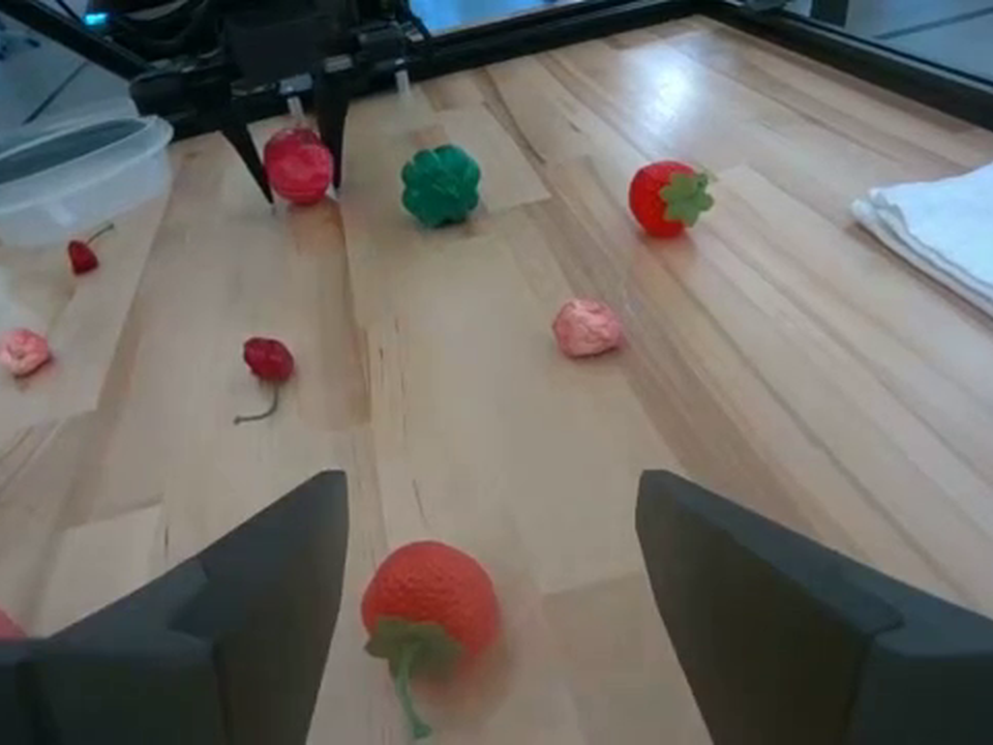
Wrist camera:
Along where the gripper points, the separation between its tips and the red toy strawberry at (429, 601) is 2.3in.
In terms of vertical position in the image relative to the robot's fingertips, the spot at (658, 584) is further down.
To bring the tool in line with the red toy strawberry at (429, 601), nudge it left.
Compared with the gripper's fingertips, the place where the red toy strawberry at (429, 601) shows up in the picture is lower.
